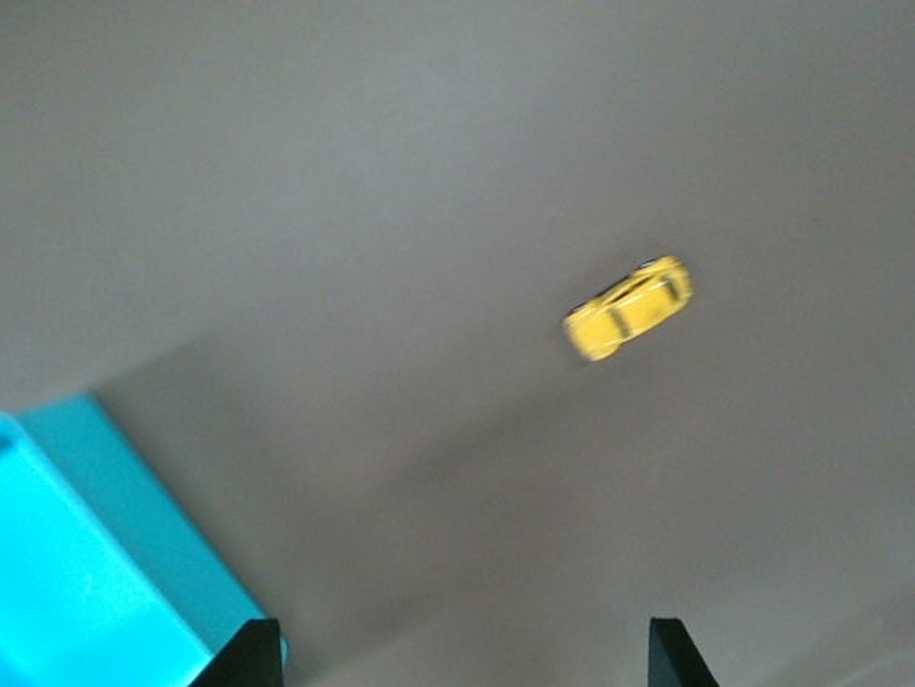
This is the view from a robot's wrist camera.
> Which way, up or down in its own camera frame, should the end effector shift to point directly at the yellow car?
up
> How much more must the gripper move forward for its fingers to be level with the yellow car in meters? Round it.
0.34
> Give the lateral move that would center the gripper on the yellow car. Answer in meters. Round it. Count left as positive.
-0.13
